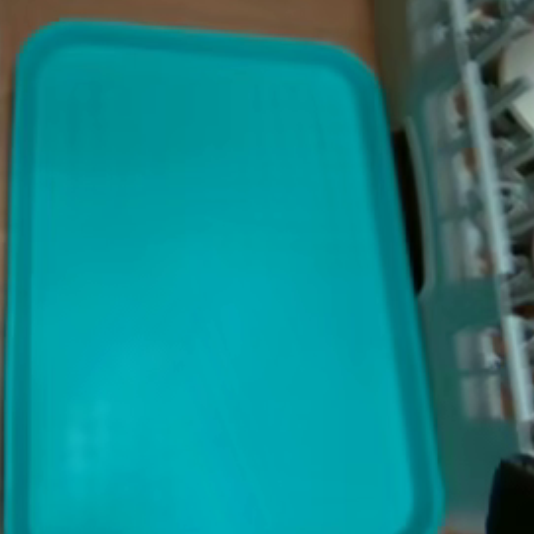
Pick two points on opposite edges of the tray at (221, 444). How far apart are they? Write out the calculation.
Actual size ≈ 30.2 cm
Edges: (8, 310), (414, 310)
Size in the image = 414 - 8 = 406 px
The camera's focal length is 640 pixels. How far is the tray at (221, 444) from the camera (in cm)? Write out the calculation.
Distance = focal length * actual size / size in the image = 640 * 30.2 / 406 = 47.6 cm
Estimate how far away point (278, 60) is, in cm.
54.9
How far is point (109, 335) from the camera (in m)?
0.45
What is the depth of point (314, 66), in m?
0.56
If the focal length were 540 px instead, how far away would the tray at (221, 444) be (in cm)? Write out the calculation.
Distance = focal length * actual size / size in the image = 540 * 30.2 / 406 = 40.2 cm
